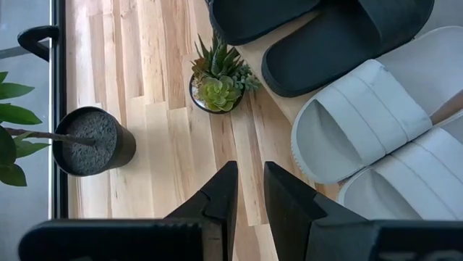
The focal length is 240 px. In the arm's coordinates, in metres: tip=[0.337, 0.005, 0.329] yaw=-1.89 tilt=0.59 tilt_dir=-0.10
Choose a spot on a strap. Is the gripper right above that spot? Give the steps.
Strap: at (427, 203)
Going straight down, the gripper lands at: (265, 182)
Offset right in the image ≈ 0.153 m
Offset up in the image ≈ -0.023 m
Image right, in the arm's axes = (cos(yaw), sin(yaw)) = (cos(-1.89), sin(-1.89)) = (-0.314, -0.949)
Image up, in the arm's axes = (-sin(yaw), cos(yaw)) = (0.949, -0.314)
Move = offset right × image right + offset up × image up = 0.153 × (-0.314, -0.949) + (-0.023) × (0.949, -0.314) = (-0.070, -0.138) m
Goal = tip + move = (0.337, 0.005) + (-0.070, -0.138) = (0.267, -0.133) m
Length of the move = √((-0.070)² + (-0.138)²) = 0.155 m
Lined up (within 0.02 m)? 0.155 ≥ 0.02, so no
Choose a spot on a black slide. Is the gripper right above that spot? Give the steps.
Black slide: at (360, 28)
Going straight down, the gripper lands at: (265, 182)
Offset right in the image ≈ 0.119 m
Offset up in the image ≈ 0.173 m
Image right, in the arm's axes = (cos(yaw), sin(yaw)) = (cos(-1.89), sin(-1.89)) = (-0.314, -0.949)
Image up, in the arm's axes = (-sin(yaw), cos(yaw)) = (0.949, -0.314)
Move = offset right × image right + offset up × image up = 0.119 × (-0.314, -0.949) + 0.173 × (0.949, -0.314) = (0.127, -0.167) m
Goal = tip + move = (0.337, 0.005) + (0.127, -0.167) = (0.464, -0.162) m
Length of the move = √(0.127² + (-0.167)²) = 0.210 m
Lined up (within 0.02 m)? 0.210 ≥ 0.02, so no
